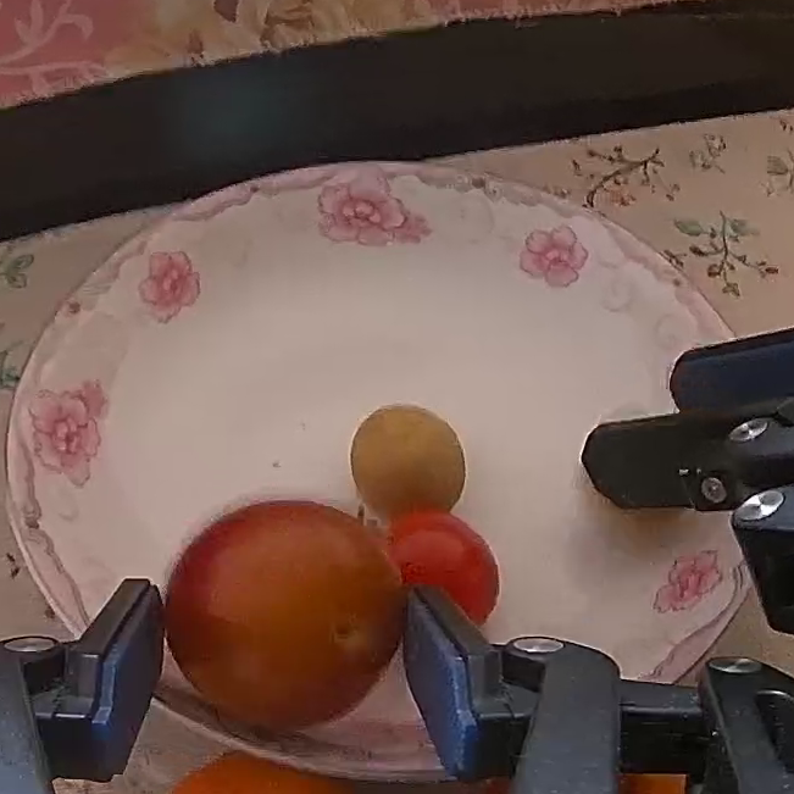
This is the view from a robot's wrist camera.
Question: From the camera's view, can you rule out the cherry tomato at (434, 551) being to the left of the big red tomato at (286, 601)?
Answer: yes

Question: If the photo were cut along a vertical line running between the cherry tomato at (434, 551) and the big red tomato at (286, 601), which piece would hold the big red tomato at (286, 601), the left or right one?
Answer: left

